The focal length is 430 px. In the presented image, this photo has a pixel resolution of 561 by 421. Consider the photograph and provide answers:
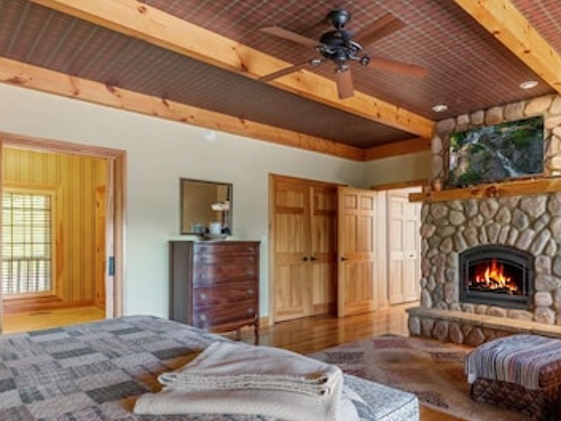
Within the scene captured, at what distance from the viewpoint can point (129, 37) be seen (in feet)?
11.8

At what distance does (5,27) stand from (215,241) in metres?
2.51

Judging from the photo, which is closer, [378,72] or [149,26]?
[149,26]

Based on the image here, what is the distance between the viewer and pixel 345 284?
21.0 feet

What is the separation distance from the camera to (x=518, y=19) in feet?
9.19

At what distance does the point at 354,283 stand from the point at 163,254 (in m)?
2.99

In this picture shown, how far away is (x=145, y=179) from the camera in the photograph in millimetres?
4961

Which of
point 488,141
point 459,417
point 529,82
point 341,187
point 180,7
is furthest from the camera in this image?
point 341,187

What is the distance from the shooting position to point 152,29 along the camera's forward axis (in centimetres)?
307

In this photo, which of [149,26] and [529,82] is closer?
[149,26]

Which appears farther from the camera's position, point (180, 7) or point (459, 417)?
point (180, 7)

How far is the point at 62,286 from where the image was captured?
296 inches

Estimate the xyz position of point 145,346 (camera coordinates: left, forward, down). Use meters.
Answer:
(0.56, 1.86, 0.59)

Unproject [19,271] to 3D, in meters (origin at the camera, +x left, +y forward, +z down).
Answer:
(4.04, 7.30, 1.02)

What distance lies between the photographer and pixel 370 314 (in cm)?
644

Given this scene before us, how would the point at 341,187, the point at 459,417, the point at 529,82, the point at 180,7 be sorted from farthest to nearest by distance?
1. the point at 341,187
2. the point at 529,82
3. the point at 180,7
4. the point at 459,417

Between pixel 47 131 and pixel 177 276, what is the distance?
1.86m

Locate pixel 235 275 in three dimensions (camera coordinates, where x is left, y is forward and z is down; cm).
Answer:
(50, 505, 78)

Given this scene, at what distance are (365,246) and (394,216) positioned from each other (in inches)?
37.0

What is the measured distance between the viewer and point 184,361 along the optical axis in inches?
64.0

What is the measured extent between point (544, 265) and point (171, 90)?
4257 mm

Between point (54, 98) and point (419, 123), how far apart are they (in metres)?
3.90

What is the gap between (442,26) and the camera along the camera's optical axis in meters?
3.06
